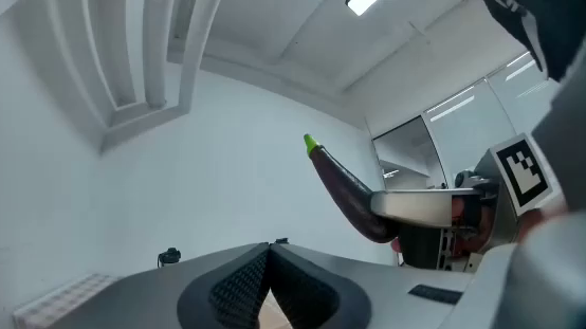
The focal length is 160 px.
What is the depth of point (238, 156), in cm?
122.0
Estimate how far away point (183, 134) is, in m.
1.048
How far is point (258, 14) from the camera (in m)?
1.573
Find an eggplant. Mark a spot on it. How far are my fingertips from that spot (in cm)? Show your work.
Where the fingertips would meet: pixel (285, 233), depth ≈ 11.0 cm
Eggplant: pixel (350, 194), depth ≈ 16.8 cm
Forward = object depth - fingertip depth = 16.8 - 11.0 = 5.8 cm
Right of the fingertips ≈ 7.8 cm
Down from the fingertips ≈ -1.5 cm
Straight-line distance = √(forward² + right² + down²) = √(5.8² + 7.8² + (-1.5)²) = 9.8 cm
